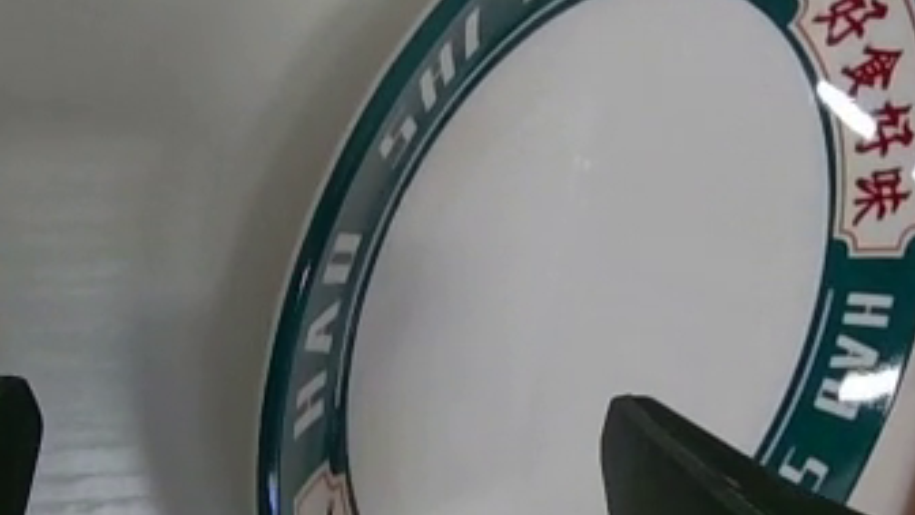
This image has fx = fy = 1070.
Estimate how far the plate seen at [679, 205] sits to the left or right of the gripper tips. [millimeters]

right 77 mm

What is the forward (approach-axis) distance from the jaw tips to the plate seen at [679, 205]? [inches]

3.4 in

